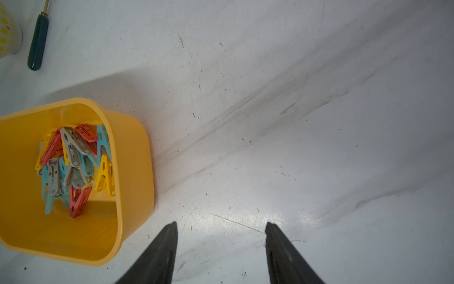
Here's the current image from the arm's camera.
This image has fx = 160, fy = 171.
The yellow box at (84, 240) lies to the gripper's left.
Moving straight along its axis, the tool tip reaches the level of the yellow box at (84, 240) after 0.068 m.
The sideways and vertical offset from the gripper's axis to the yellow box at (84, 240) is 0.181 m left and 0.111 m down.
